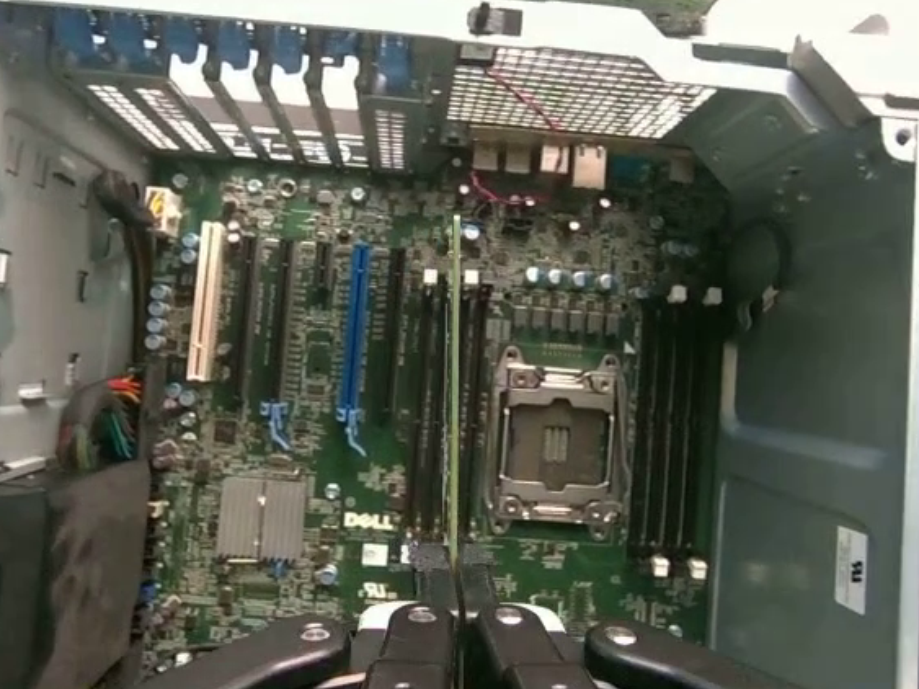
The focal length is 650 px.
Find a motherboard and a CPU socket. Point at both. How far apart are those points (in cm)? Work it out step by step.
Motherboard: pixel (299, 325), depth ≈ 35.8 cm
CPU socket: pixel (554, 459), depth ≈ 35.5 cm
Difference in the image plane ≈ 15.9 cm
Depth difference = 35.8 - 35.5 = 0.3 cm
Total distance = √(difference in the image plane² + depth difference²) = √(15.9² + 0.3²) = 15.9 cm
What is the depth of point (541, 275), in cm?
36.0
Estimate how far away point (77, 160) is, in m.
0.284
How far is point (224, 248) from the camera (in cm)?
35.7
